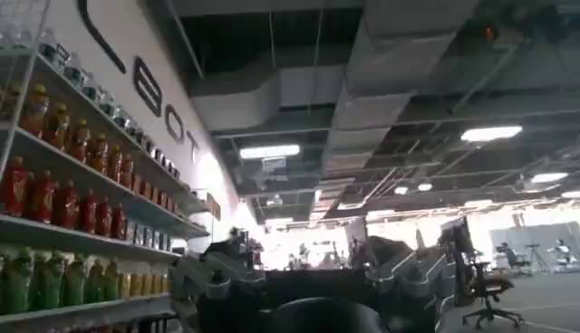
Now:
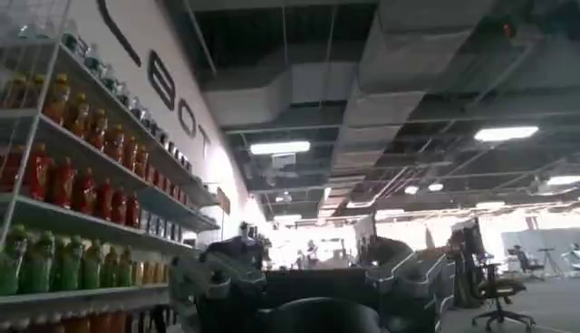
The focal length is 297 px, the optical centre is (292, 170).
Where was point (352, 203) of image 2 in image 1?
[343, 204]
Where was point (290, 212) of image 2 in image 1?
[281, 215]
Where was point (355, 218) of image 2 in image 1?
[347, 220]
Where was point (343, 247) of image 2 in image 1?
[335, 249]
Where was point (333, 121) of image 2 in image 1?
[323, 124]
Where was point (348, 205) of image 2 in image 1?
[339, 207]
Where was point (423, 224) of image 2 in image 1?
[414, 224]
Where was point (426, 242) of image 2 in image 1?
[417, 242]
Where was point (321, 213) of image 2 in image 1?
[312, 215]
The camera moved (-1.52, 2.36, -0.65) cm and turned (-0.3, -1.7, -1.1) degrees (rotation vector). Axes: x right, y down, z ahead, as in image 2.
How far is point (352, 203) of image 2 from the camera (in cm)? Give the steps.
Match in image 1: (343, 204)
Lens distortion: small
Without the rotation = (343, 204) rotated by (0.3, 1.7, 1.1) degrees = (351, 204)
Shift in x = 351 - 352 = -1 px, too small to triangulate
Depth by eye ≈ 466.2 cm
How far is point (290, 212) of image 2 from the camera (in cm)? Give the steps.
Match in image 1: (281, 215)
Lens distortion: small
Without the rotation = (281, 215) rotated by (0.3, 1.7, 1.1) degrees = (289, 213)
Shift in x = 289 - 290 = -1 px, too small to triangulate
Depth by eye ≈ 460.1 cm
